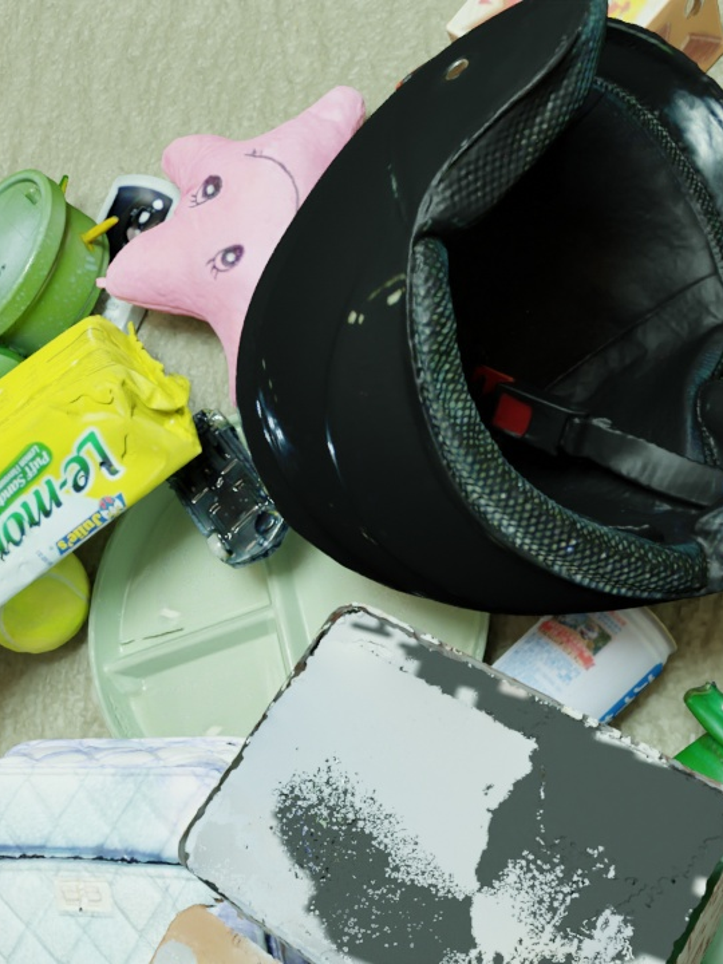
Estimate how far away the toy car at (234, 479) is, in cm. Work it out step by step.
Edge pixels: (193, 414), (270, 554)
Physical size ~ 8.4 cm
Apparent size = sqrt((270 - 193)**2 + (554 - 414)**2) = 160 px
Focal length ~ 1230 px
Distance = focal length * physical size / apparent size = 1230 * 8.4 / 160 = 64.6 cm
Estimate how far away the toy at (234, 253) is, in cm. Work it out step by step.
Edge pixels: (364, 105), (230, 395)
Physical size ~ 18.1 cm
Apparent size = sqrt((364 - 230)**2 + (395 - 105)**2) = 319 px
Distance = focal length * physical size / apparent size = 1230 * 18.1 / 319 = 69.8 cm
